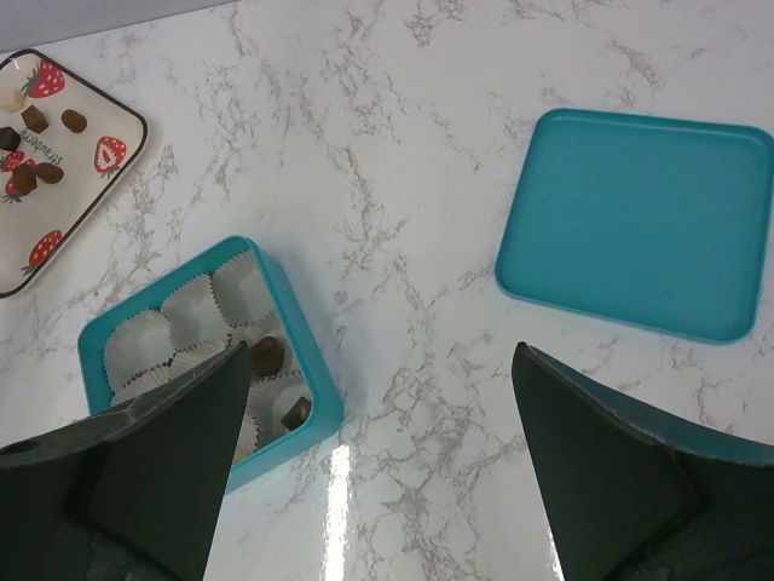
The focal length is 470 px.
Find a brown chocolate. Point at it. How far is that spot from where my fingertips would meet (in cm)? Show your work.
Where the fingertips would meet: pixel (378, 357), depth ≈ 14.9 cm
Brown chocolate: pixel (50, 172), depth ≈ 57.7 cm
Forward = object depth − fingertip depth = 57.7 − 14.9 = 42.8 cm
Right of the fingertips ≈ -41.1 cm
Down from the fingertips ≈ -16.8 cm
Straight-line distance = √(forward² + right² + down²) = √(42.8² + (-41.1)² + (-16.8)²) = 61.7 cm
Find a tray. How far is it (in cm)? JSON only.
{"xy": [637, 224], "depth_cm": 38.2}
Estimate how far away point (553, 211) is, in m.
0.40
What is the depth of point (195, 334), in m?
0.43
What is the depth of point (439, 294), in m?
0.41
